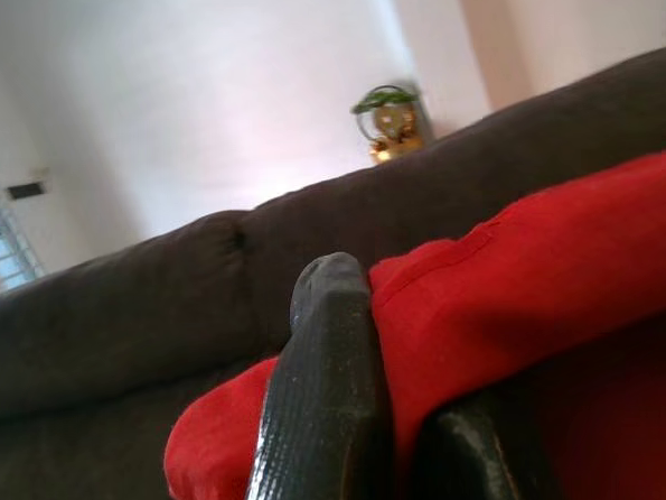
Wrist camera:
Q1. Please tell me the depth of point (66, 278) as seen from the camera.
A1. Somewhere near 716 millimeters.

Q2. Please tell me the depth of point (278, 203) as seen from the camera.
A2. Somewhere near 598 millimeters.

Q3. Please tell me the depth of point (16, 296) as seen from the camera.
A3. Somewhere near 756 millimeters.

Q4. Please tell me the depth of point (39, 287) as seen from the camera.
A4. Somewhere near 739 millimeters.

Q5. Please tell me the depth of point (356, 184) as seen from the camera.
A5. Somewhere near 545 millimeters.

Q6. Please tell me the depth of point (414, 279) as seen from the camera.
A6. Somewhere near 65 millimeters.

